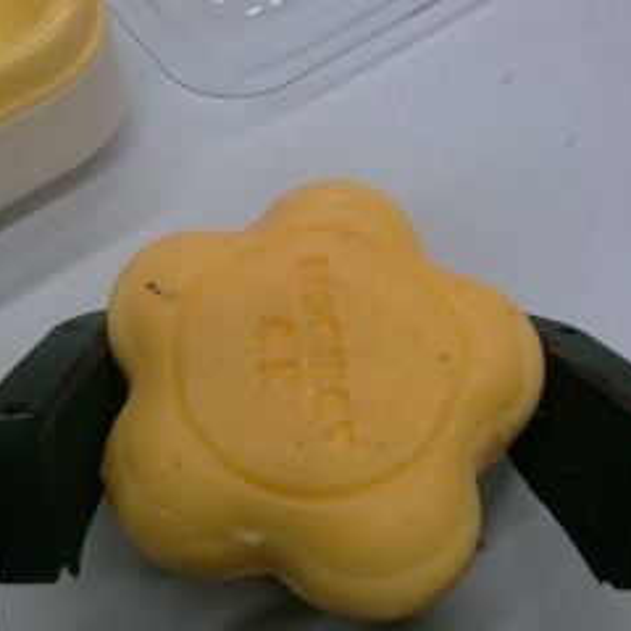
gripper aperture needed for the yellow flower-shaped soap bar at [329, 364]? Approximately 51 millimetres.
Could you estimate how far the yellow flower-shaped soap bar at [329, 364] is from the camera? Approximately 65 millimetres.
